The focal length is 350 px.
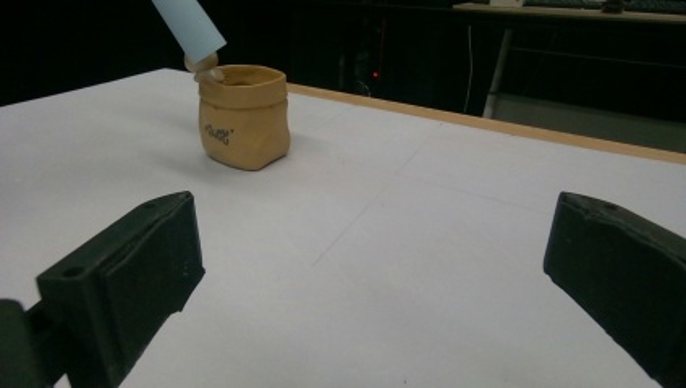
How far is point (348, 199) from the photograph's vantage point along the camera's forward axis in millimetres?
282

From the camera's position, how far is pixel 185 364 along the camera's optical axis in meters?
0.161

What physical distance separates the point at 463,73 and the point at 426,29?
269 millimetres

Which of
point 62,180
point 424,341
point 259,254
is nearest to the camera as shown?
point 424,341

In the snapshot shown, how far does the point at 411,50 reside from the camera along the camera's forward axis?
68.72 inches

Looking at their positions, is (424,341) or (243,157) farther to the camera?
(243,157)

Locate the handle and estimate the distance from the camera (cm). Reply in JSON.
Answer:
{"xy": [190, 25], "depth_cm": 25.4}

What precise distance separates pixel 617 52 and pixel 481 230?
1.590m

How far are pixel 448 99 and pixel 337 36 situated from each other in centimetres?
60.3

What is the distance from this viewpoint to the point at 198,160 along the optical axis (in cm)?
33.2

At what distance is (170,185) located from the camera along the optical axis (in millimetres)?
295

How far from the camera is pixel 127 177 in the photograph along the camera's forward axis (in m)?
0.304

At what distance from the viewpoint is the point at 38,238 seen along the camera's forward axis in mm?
234

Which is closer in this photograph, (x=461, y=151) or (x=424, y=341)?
(x=424, y=341)

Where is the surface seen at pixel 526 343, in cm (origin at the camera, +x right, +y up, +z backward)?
(9.2, -7.5, -17.5)

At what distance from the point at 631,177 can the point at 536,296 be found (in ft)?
0.706

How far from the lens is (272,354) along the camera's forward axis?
0.166m

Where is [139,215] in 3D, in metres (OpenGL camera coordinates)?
(-0.042, -0.005, -0.073)

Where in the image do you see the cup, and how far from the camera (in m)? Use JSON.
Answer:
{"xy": [245, 122], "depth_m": 0.293}
